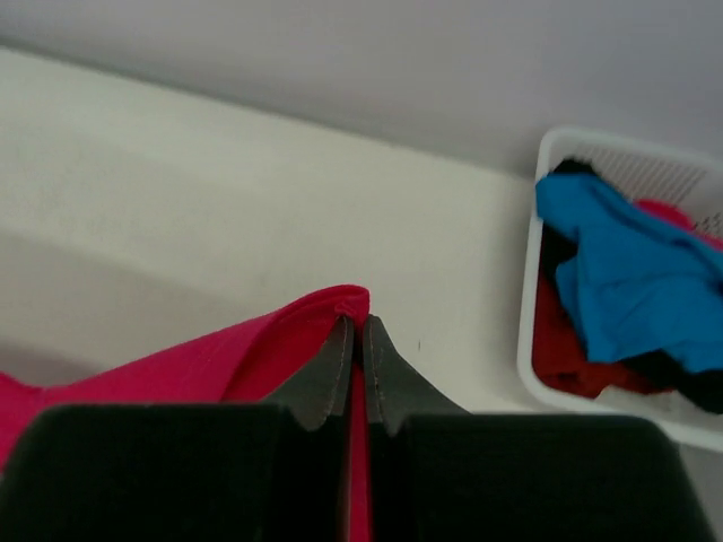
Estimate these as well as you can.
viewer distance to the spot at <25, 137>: 0.664 metres.
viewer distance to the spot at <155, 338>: 0.542 metres.
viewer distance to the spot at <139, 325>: 0.548 metres.
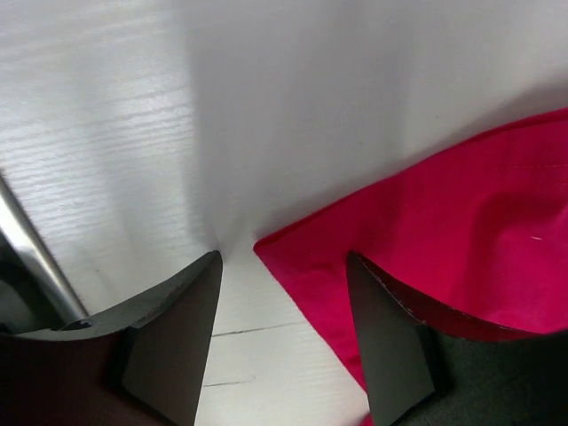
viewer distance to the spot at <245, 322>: 0.174 metres.
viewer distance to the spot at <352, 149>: 0.130 metres.
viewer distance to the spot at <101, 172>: 0.131 metres.
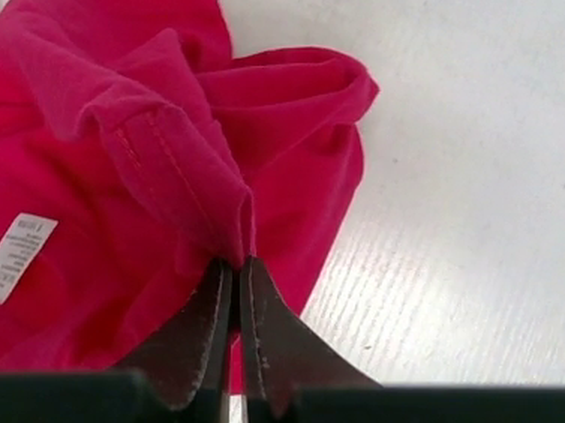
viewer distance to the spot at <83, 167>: 0.290 metres.
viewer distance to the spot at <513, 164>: 0.319 metres.
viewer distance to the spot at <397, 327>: 0.323 metres.
